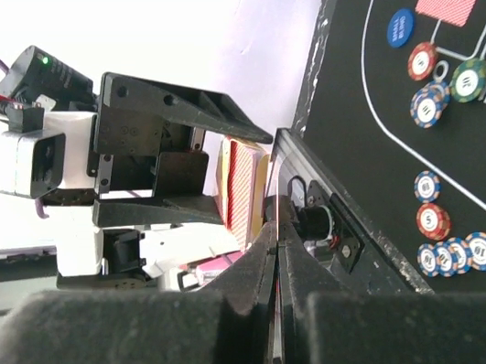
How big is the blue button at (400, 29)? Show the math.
Actual size ≈ 5.0 cm
Endpoints: (400, 9), (400, 46)
Size in pixels = 46 - 9 = 37 px
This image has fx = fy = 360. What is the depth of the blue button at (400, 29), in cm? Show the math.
Distance = focal length × actual size / size in pixels = 360 × 5.0 / 37 = 48.6 cm
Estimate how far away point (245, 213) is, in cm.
22.2
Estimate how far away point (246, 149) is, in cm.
22.5
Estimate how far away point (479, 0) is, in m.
0.376
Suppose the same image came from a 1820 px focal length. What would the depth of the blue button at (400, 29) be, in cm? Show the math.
Distance = focal length × actual size / size in pixels = 1820 × 5.0 / 37 = 245.9 cm
